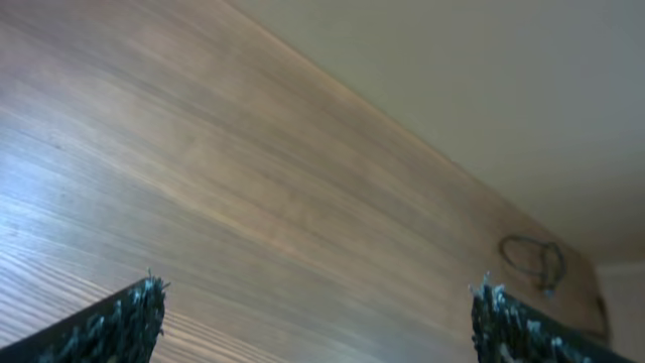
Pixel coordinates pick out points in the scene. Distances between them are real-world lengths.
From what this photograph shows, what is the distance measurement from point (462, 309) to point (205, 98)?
0.58 meters

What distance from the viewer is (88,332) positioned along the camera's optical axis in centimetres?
6.6

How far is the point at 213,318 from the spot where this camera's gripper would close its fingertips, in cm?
35.1

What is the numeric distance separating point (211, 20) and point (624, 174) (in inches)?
33.97

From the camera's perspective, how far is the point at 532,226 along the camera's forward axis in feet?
2.76

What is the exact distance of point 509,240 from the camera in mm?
763

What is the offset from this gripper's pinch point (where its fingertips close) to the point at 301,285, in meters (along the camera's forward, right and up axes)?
(0.369, -0.029, -0.113)

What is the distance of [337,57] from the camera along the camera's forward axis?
633 millimetres

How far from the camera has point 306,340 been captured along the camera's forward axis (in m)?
0.44

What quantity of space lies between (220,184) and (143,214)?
0.10 meters

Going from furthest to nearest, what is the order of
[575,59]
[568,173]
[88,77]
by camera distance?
1. [568,173]
2. [575,59]
3. [88,77]

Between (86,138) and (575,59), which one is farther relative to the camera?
(575,59)

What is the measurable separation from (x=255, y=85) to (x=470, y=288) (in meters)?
0.56

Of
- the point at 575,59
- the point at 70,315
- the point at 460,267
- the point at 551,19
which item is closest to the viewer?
the point at 70,315

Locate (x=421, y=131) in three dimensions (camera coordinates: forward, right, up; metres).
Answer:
(0.725, 0.219, 0.113)

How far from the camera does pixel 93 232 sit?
36.4 centimetres

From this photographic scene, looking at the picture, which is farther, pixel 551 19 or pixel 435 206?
pixel 435 206

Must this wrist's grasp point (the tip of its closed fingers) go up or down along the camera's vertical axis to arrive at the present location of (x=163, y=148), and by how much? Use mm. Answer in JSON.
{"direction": "up", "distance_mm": 79}

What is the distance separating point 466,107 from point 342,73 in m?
0.26

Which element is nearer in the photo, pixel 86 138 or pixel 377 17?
pixel 86 138

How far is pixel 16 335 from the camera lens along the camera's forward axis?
0.30 m

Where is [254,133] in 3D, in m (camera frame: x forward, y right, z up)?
(0.518, -0.109, 0.077)

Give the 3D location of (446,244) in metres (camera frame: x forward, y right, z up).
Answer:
(0.650, 0.247, -0.124)

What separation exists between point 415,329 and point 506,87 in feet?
1.48

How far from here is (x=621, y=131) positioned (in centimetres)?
59.2

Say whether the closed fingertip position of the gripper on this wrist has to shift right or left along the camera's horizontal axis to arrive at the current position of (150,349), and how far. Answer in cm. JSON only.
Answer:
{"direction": "left", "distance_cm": 4.7}

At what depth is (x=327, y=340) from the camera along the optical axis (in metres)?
0.45
